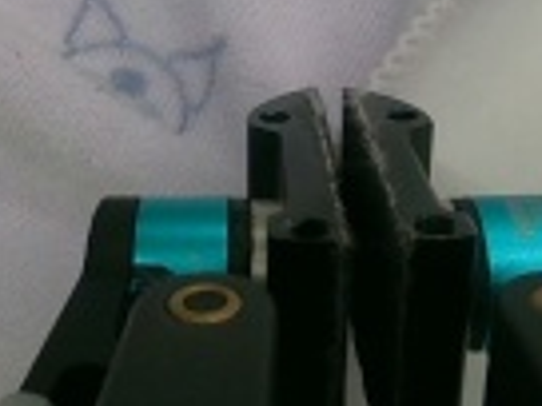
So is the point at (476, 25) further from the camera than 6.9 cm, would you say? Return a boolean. True
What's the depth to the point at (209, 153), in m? Around 0.113 m
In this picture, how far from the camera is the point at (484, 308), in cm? Around 8.1 cm
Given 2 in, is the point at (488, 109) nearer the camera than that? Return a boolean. False
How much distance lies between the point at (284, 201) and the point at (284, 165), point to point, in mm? Around 5 mm
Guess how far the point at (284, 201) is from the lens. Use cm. Around 8.7 cm
